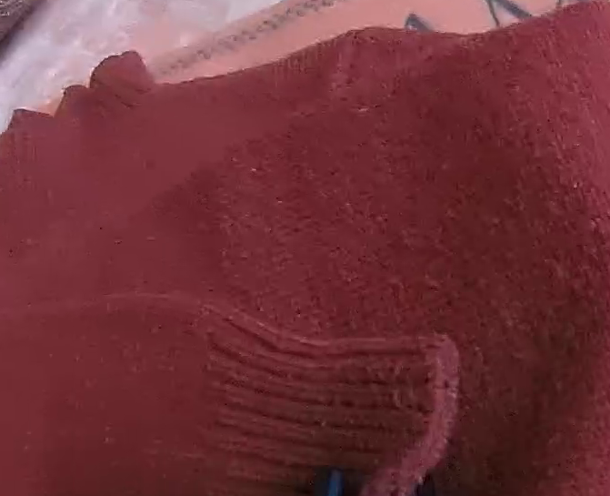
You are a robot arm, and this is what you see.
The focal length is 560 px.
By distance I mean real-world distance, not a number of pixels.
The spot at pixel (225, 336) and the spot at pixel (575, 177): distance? 9.0 cm
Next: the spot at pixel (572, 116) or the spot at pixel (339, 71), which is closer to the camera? The spot at pixel (572, 116)
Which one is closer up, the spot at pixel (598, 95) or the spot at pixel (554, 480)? The spot at pixel (554, 480)
